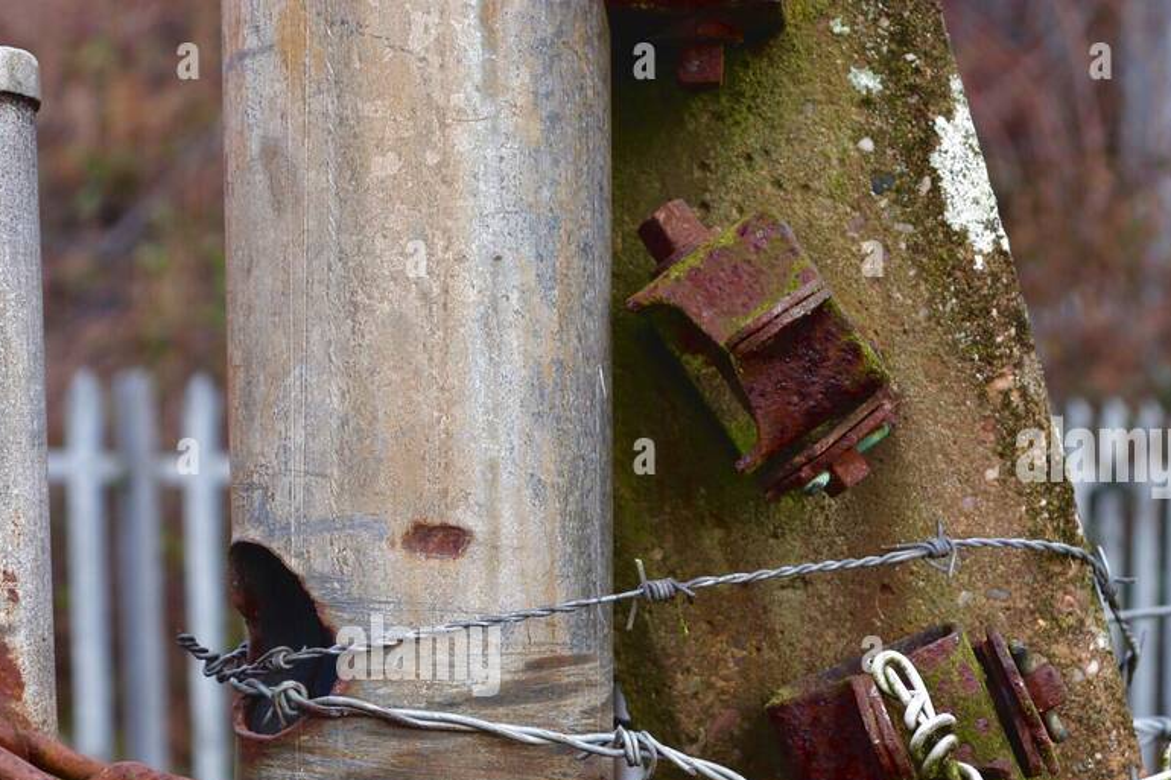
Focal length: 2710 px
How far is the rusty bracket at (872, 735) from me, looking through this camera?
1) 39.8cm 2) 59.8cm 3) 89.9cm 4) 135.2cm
3
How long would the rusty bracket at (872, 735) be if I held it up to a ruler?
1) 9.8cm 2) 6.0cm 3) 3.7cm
1
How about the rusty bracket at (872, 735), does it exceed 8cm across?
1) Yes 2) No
2
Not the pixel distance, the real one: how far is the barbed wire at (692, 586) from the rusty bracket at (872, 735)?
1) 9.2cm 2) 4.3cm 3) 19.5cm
1
